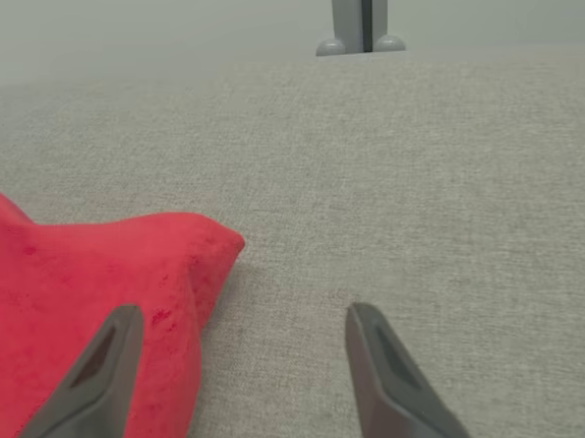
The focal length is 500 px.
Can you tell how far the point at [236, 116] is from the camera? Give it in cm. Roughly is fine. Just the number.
31

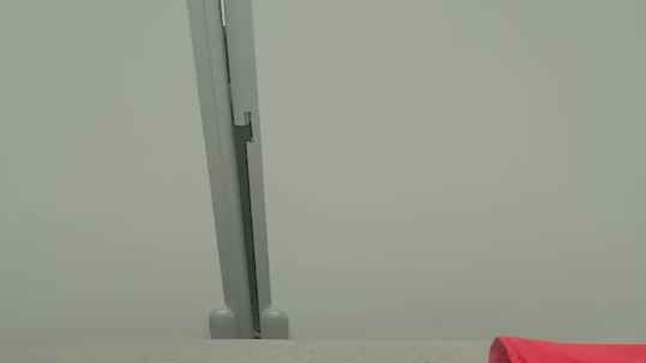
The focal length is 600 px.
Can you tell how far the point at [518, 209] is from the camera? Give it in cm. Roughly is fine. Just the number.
77

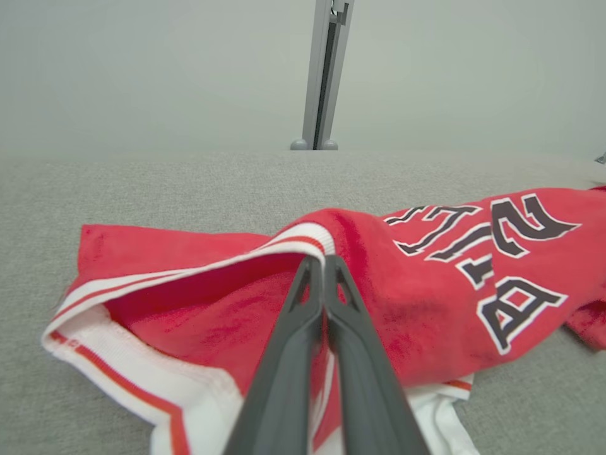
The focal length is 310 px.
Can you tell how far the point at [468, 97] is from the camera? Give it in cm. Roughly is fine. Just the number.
73

